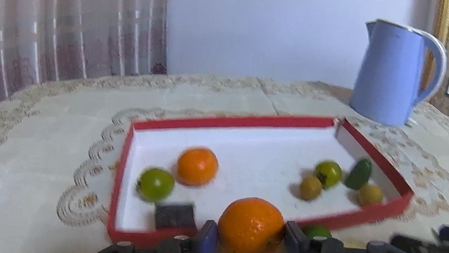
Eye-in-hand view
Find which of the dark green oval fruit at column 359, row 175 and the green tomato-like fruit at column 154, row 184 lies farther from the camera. the dark green oval fruit
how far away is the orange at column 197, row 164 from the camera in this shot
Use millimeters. 260 mm
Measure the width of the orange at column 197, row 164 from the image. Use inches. 1.7 in
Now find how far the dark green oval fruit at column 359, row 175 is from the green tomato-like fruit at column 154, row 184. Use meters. 0.228 m
